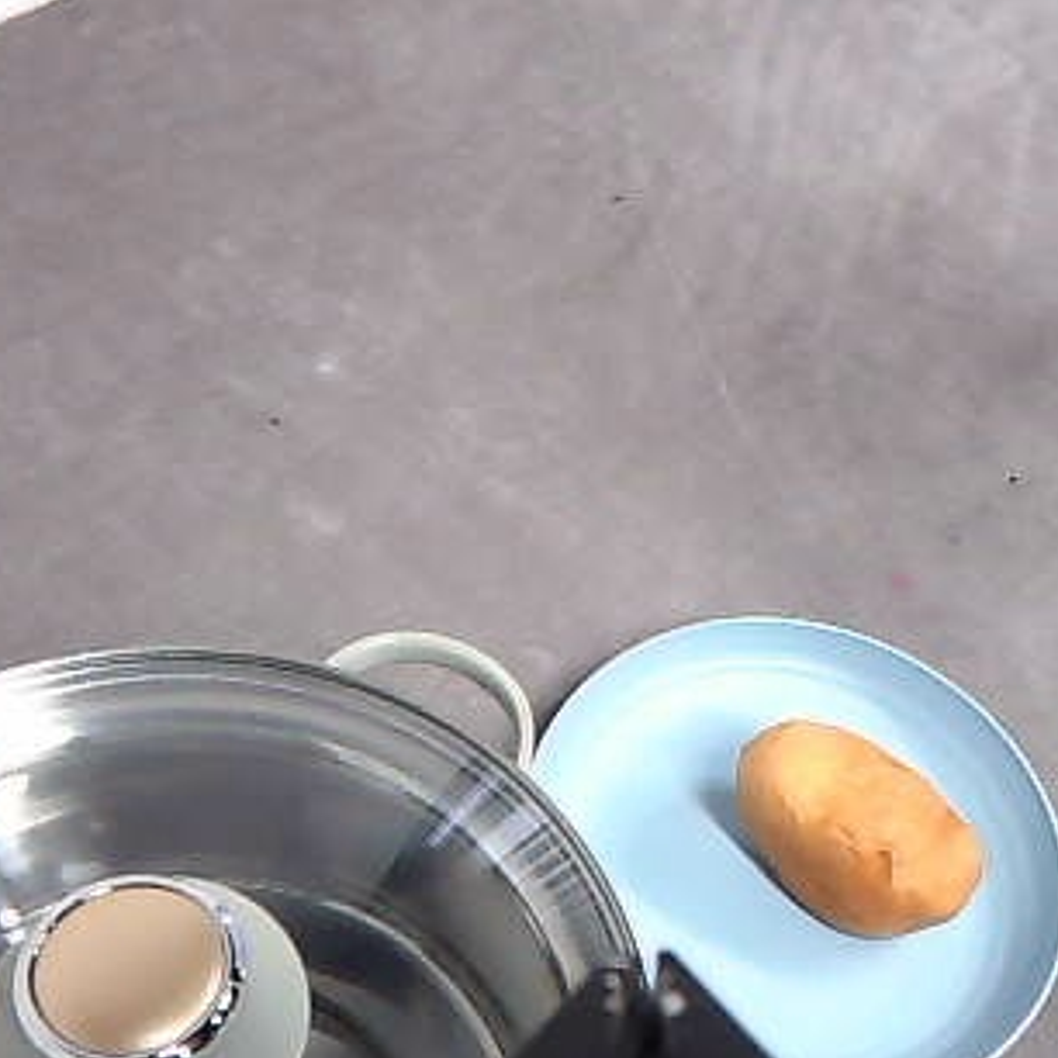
[request] Need to know how long the potato is before moving on. (Unit: cm) Leave out the unit.
[reply] 9.0
[request] Can I get the width of the potato, in cm? Leave out the unit.
[reply] 6.2
[request] Which one is more in the foreground, the lid at pixel (105, 969) or the potato?
[reply] lid
